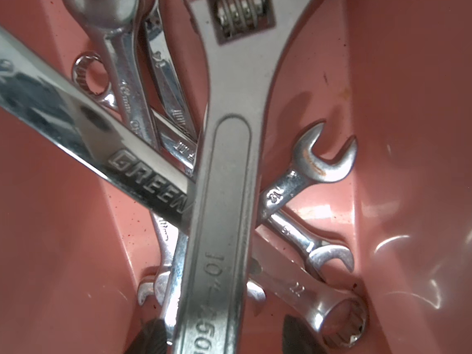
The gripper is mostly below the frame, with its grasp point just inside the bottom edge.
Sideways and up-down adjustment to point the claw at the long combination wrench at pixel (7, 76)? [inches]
2.4 to the left / 3.1 up

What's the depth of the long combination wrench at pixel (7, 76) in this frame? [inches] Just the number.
2.9

